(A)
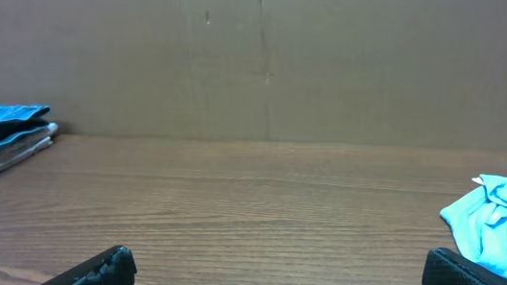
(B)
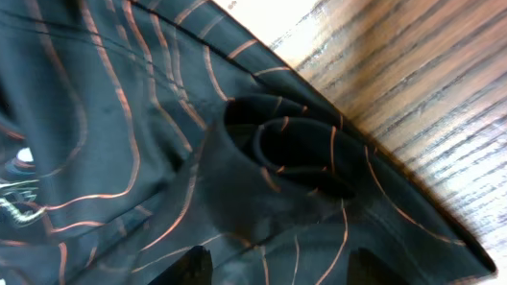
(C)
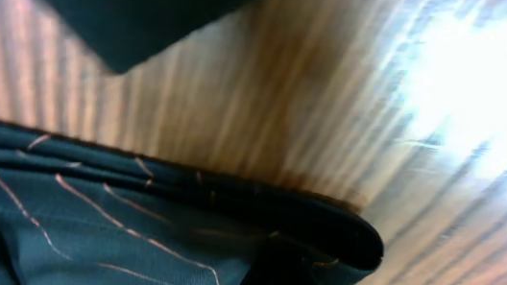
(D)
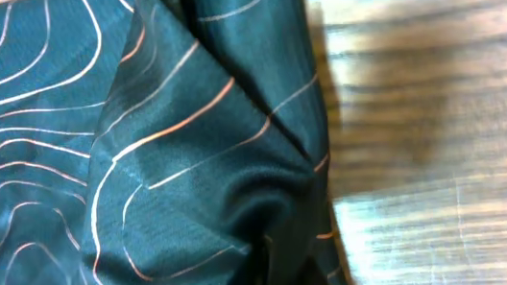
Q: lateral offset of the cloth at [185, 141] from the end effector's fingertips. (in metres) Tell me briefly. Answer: Close to 0.029 m to the left.
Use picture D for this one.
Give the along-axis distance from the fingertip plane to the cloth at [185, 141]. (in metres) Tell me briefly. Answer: Something like 0.018 m.
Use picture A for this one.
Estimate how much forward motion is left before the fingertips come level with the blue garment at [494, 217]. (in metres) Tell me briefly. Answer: Looks like 0.248 m.
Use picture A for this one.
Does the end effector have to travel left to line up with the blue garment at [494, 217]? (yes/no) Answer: no
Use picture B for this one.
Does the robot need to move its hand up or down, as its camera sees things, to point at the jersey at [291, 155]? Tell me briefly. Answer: Up.
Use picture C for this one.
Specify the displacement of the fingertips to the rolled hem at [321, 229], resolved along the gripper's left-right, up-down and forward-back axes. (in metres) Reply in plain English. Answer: To get to the rolled hem at [321, 229]: 0.012 m to the right, 0.016 m up and 0.003 m back.
